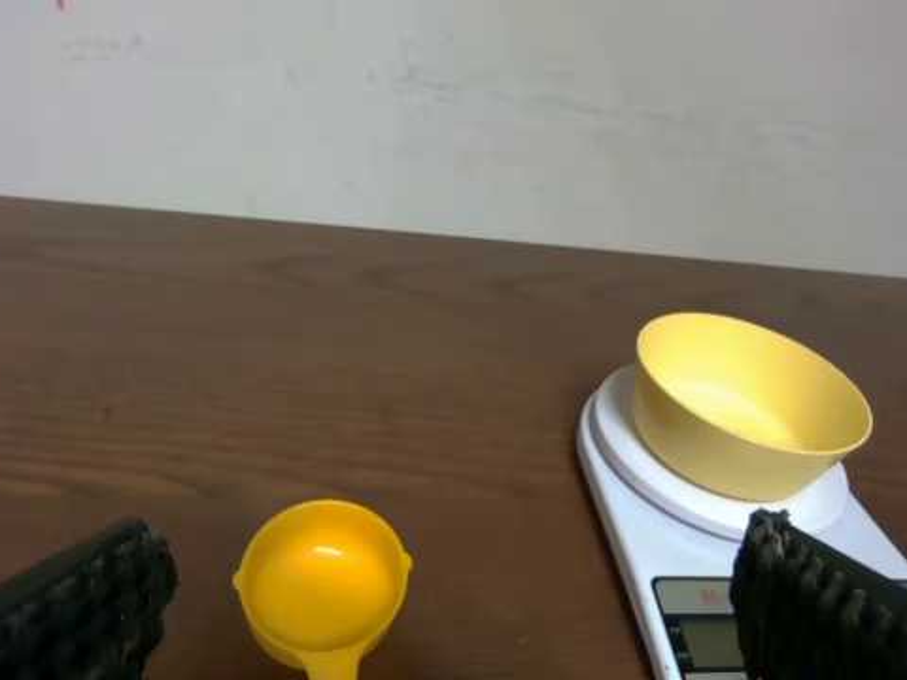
Q: Suppose a camera move to centre the scale at pixel x=673, y=526 is too large. Which side of centre will the scale at pixel x=673, y=526 end up on, right or left?
A: left
Q: Counting pixel columns from the left edge, does the scale at pixel x=673, y=526 come after the middle column?
A: yes
Q: If a wipe transition reveals the image starting from the left edge, is the gripper revealed before or after the yellow scoop at pixel x=322, y=577?
A: after
